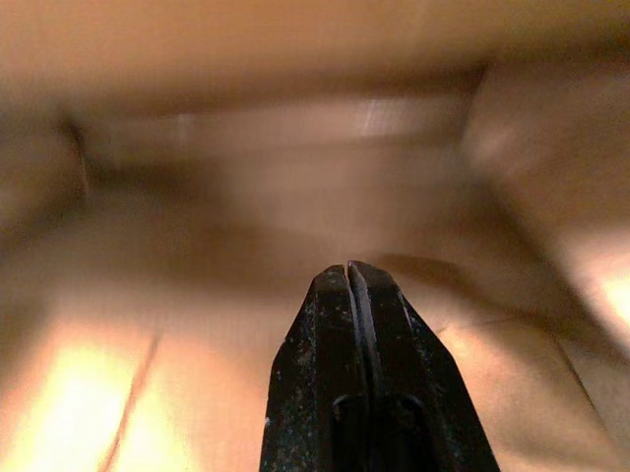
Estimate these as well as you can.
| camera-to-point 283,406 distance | 6.1 cm |
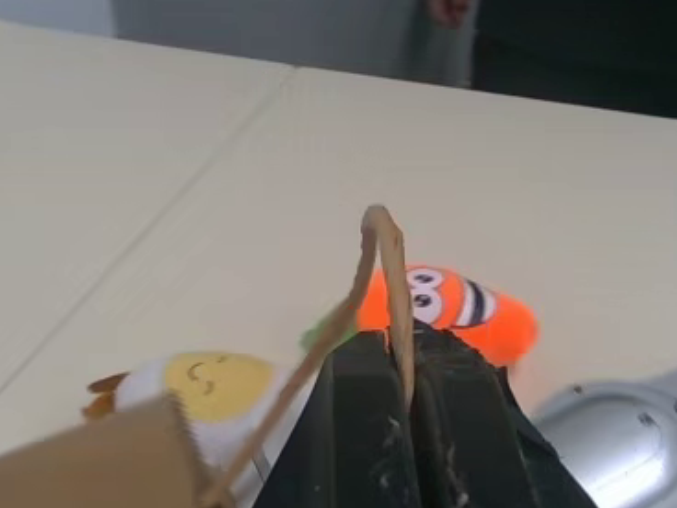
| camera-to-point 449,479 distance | 6.2 cm |
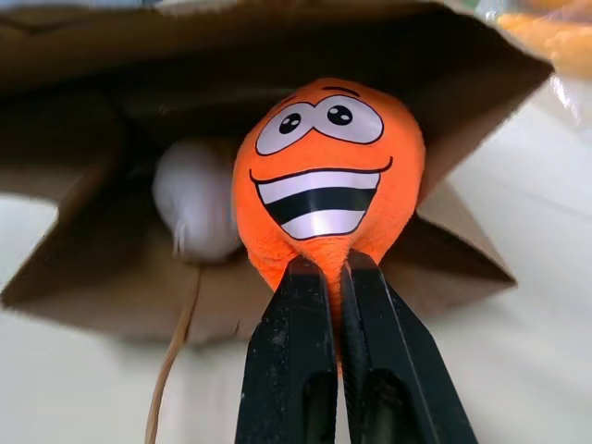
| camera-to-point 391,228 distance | 11.0 cm |
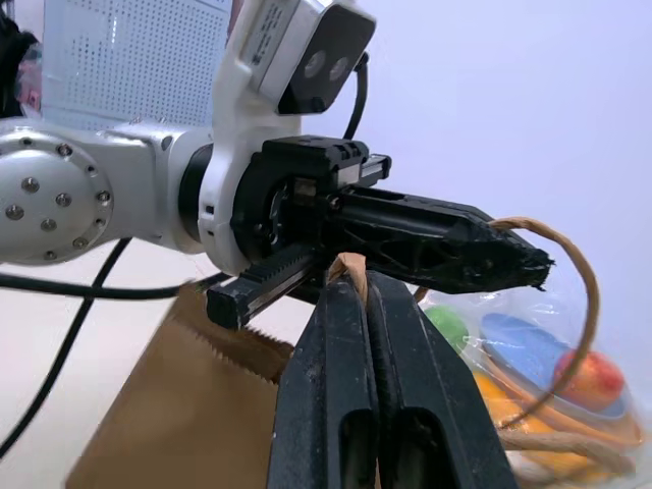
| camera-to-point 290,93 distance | 14.1 cm |
